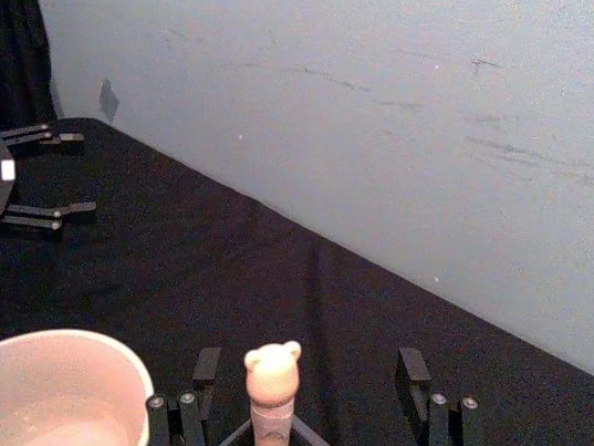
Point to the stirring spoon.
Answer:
(271, 384)

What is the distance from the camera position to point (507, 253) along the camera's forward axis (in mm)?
382

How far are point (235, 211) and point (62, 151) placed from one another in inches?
8.90

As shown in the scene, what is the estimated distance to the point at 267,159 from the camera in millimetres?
543

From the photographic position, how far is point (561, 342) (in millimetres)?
377

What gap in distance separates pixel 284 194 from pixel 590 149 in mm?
322

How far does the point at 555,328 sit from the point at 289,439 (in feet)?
0.999

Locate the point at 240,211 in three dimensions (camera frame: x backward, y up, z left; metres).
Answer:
(-0.548, 0.014, 0.071)

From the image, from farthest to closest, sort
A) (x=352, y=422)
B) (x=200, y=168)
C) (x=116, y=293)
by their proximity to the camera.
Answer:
(x=200, y=168) > (x=116, y=293) > (x=352, y=422)

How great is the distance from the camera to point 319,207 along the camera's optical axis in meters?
0.512

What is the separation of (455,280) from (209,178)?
0.361m

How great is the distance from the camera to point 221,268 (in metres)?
0.449

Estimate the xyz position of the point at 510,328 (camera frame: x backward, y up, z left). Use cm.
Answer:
(-40.4, -9.7, -19.7)

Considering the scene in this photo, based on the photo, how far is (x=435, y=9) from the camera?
1.145ft

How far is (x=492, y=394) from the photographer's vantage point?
335mm

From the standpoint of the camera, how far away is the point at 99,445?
10.46 inches

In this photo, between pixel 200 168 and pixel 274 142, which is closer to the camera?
pixel 274 142

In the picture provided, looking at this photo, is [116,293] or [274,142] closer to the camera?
[116,293]
